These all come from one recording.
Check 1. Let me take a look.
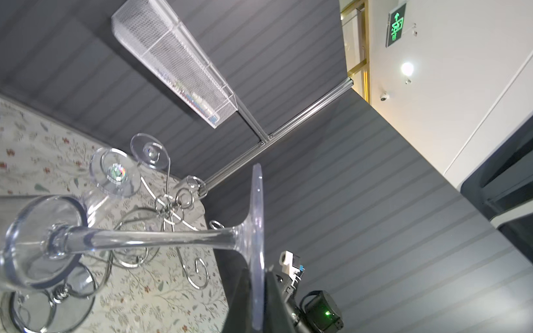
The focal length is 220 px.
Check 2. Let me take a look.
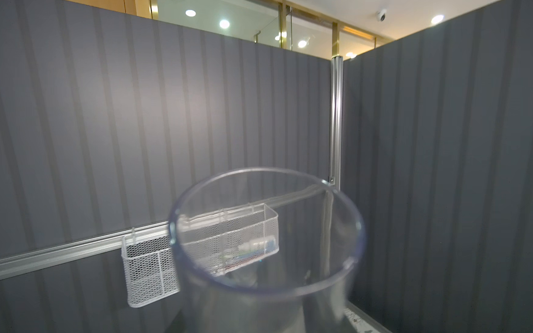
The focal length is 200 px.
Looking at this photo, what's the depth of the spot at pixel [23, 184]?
~387 mm
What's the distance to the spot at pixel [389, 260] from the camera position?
~752 mm
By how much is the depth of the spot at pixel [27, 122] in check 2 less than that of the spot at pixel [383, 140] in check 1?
549 mm
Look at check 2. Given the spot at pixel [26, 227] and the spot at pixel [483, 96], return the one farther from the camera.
the spot at pixel [483, 96]
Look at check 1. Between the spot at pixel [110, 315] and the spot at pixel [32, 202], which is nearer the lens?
the spot at pixel [32, 202]
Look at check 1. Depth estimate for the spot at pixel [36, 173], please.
~505 mm
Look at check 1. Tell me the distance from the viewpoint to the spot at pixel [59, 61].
~546 mm
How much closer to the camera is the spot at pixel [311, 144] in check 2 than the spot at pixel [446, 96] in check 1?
1384 mm
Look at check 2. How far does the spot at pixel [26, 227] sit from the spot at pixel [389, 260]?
~1026 mm
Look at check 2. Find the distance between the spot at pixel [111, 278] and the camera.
~484 mm
